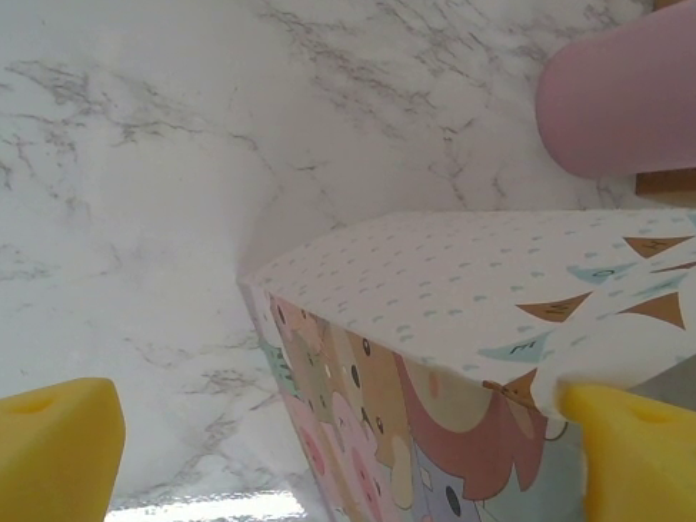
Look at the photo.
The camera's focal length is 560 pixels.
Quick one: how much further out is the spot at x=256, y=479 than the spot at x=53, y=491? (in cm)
26.0
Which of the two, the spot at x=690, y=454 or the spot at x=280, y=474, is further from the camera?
spot at x=280, y=474
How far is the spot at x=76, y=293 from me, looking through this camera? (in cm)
28.9
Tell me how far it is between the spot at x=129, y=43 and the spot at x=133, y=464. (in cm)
22.9
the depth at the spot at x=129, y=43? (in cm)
29.3
